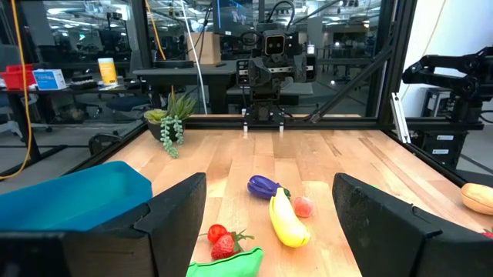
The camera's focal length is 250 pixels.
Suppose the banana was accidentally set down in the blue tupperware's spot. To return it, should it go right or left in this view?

right

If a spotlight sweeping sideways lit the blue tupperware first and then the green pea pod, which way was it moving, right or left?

right

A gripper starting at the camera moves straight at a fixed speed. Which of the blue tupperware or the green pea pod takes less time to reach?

the green pea pod

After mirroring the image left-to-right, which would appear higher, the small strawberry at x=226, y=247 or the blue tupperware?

the blue tupperware

